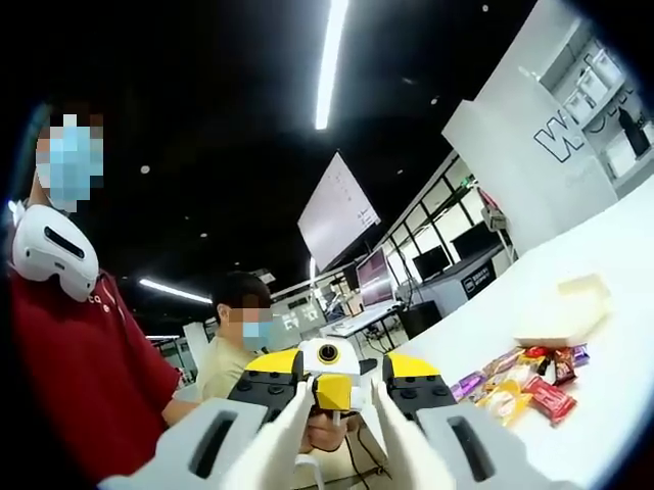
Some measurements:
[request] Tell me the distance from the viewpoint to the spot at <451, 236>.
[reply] 4.02 metres
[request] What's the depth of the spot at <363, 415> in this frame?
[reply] 0.32 metres
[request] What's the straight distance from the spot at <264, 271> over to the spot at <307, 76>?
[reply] 4.30 metres
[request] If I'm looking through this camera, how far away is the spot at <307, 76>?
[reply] 1.38 metres
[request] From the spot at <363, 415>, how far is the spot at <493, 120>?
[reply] 3.11 metres
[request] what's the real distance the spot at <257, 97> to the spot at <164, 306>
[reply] 4.93 metres
